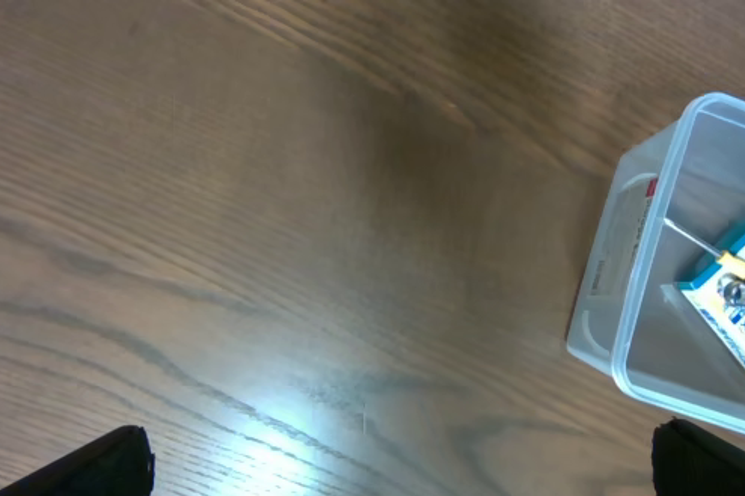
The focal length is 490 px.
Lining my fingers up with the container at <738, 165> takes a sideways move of 24.5 cm right.
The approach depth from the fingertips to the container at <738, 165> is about 30.0 cm.
